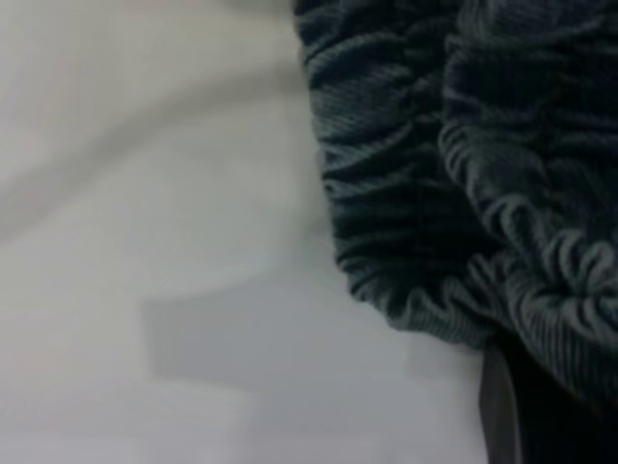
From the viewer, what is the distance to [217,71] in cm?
11.7

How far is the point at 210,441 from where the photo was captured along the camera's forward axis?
0.135 m

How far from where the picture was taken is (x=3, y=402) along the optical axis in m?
0.131

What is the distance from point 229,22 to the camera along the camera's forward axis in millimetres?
116

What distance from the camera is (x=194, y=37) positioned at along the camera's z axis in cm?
11.6

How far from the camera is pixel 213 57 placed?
0.117 meters

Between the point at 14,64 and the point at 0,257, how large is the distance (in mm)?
39

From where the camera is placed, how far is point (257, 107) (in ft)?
0.391

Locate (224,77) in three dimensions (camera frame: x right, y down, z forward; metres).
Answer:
(-0.018, -0.032, 0.118)

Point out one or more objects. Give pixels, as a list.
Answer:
- bunchy stretchy waistband [435,193]

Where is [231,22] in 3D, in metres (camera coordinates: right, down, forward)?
(-0.016, -0.042, 0.116)

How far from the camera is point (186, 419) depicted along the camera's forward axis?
134 mm
